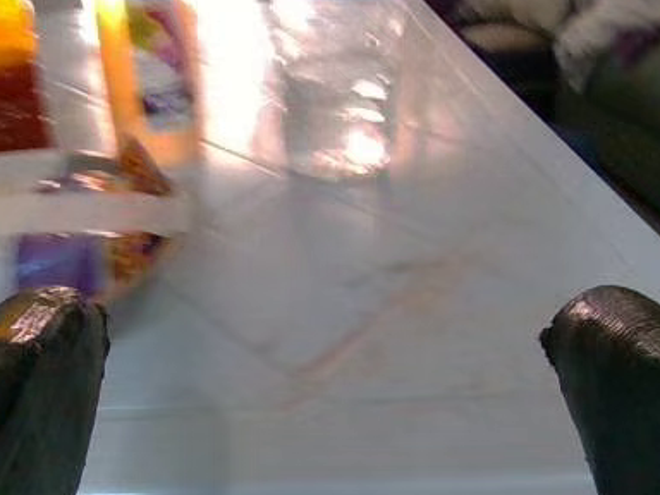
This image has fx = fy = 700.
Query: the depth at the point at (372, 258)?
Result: 31.4 cm.
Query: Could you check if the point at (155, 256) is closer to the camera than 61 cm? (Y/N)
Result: Y.
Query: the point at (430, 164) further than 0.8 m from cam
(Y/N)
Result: N.
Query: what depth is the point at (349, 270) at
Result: 30.4 cm.
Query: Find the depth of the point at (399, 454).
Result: 21.2 cm.
